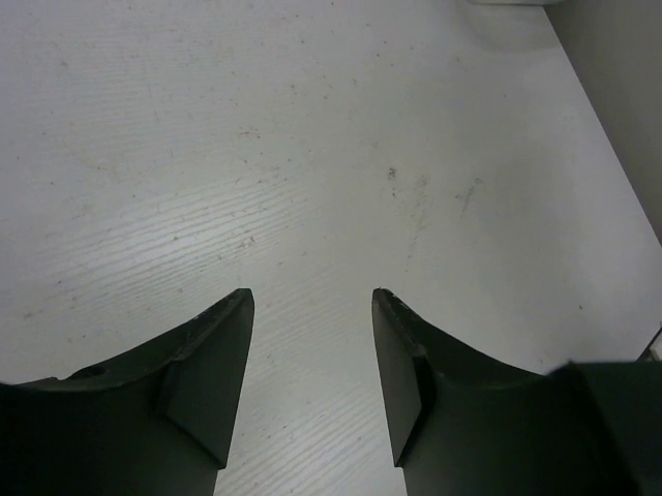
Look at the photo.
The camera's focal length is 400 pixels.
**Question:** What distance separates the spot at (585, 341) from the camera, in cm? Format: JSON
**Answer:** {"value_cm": 38.3}

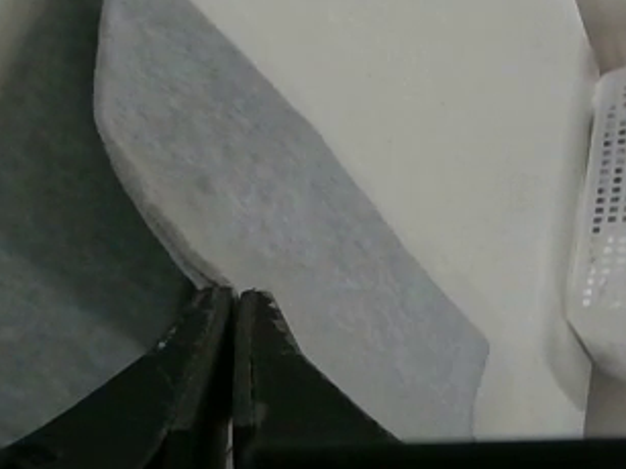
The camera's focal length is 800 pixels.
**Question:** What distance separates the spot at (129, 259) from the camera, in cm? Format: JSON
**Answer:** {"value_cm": 25.9}

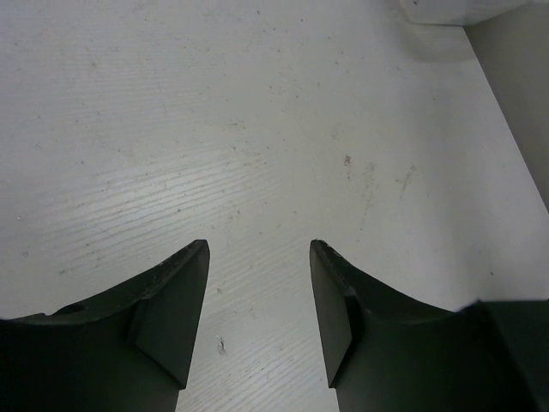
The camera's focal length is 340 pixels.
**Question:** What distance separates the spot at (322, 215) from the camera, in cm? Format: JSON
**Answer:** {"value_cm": 28.6}

